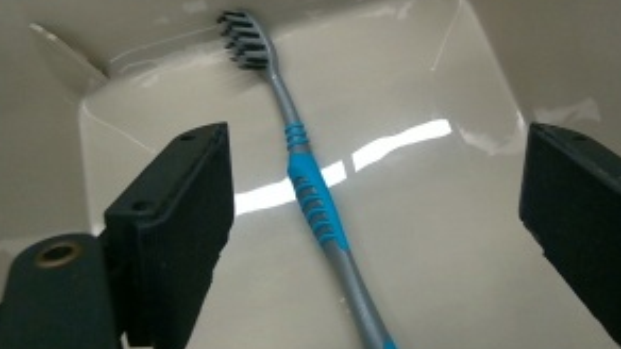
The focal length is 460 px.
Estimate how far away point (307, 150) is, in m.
0.170
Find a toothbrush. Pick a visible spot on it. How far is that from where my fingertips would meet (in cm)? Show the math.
Where the fingertips would meet: at (381, 152), depth: about 11.4 cm
Toothbrush: at (311, 196), depth: about 16.1 cm
Ahead = object depth - fingertip depth = 16.1 - 11.4 = 4.7 cm
Right of the fingertips: about -2.0 cm
Down from the fingertips: about 1.8 cm
Distance = sqrt(ahead^2 + right^2 + down^2) = sqrt(4.7^2 + (-2.0)^2 + 1.8^2) = 5.4 cm
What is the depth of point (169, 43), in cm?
19.5
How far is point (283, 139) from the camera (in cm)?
18.3
